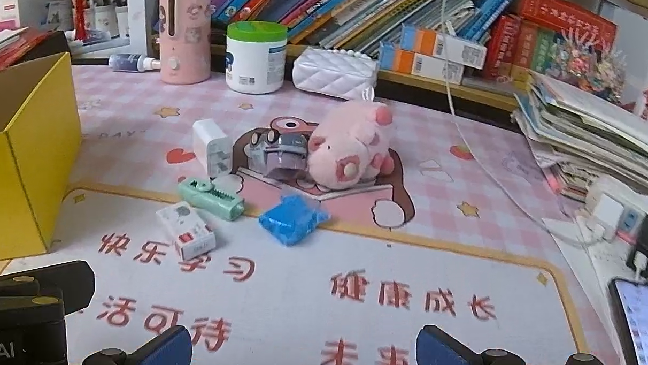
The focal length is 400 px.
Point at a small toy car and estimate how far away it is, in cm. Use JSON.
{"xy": [278, 156], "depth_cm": 38.4}
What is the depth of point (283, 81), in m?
0.648
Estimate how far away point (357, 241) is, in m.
0.356
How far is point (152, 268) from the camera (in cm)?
30.7
